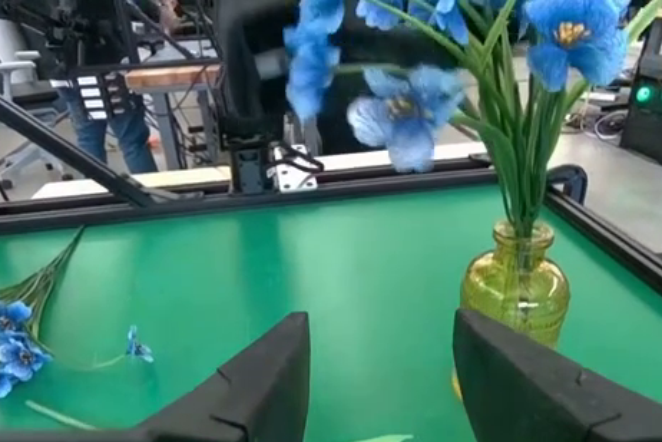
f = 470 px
1. which way should the gripper go, right or left, to give the small yellow vase at pixel <516, 284> more room?
left
2. moving the gripper 5 centimetres forward: do the fingertips end up short of the small yellow vase at pixel <516, 284>?
yes
